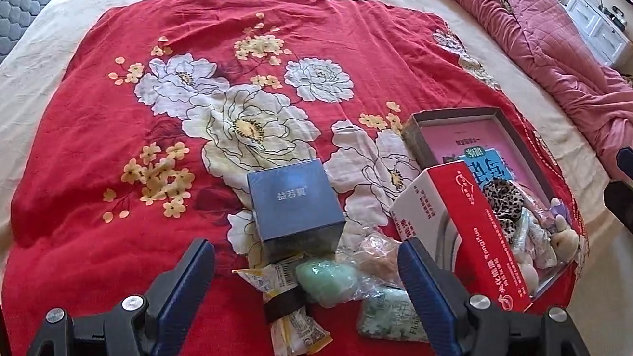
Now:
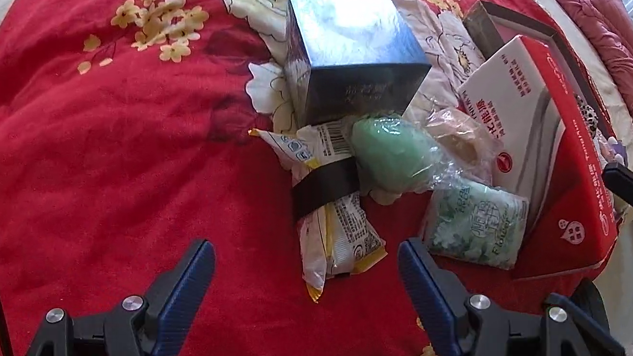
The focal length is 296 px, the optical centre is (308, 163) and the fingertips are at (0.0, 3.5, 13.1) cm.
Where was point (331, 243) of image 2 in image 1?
[289, 338]
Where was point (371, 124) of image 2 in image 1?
[306, 267]
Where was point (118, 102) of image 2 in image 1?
[141, 251]
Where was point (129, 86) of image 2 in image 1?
[146, 239]
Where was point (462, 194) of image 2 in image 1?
[379, 299]
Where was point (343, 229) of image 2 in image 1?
[295, 330]
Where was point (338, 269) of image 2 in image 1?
[297, 352]
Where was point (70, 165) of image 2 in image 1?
[111, 295]
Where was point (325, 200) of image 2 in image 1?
[282, 314]
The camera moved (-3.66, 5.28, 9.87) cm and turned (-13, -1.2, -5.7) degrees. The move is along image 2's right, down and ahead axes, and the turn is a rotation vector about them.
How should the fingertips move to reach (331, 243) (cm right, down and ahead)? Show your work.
In image 1: (289, 338)
Lens distortion: too large to triangulate
Estimated depth ≈ 15.4 cm
Right of the camera = (x - centre x) * depth / focal length = (331 - 308) * 15.4 / 296 = 1.2 cm
Down from the camera = (y - centre y) * depth / focal length = (243 - 163) * 15.4 / 296 = 4.2 cm
From the fingertips = (right, down, depth) - fingertips = (1.2, 4.2, 15.4) - (0.0, 3.5, 13.1) = (1.2, 0.7, 2.3) cm
If I closed now, would that point be between the fingertips? no
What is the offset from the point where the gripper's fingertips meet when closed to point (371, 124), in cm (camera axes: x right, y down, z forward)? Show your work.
In image 1: (306, 267)
Lens distortion: too large to triangulate
Estimated depth ≈ 15.5 cm
Right of the camera = (x - centre x) * depth / focal length = (371 - 308) * 15.5 / 296 = 3.3 cm
Down from the camera = (y - centre y) * depth / focal length = (124 - 163) * 15.5 / 296 = -2.0 cm
From the fingertips = (right, down, depth) - fingertips = (3.3, -2.0, 15.5) - (0.0, 3.5, 13.1) = (3.3, -5.5, 2.4) cm
If I closed now, would that point be between the fingertips? no
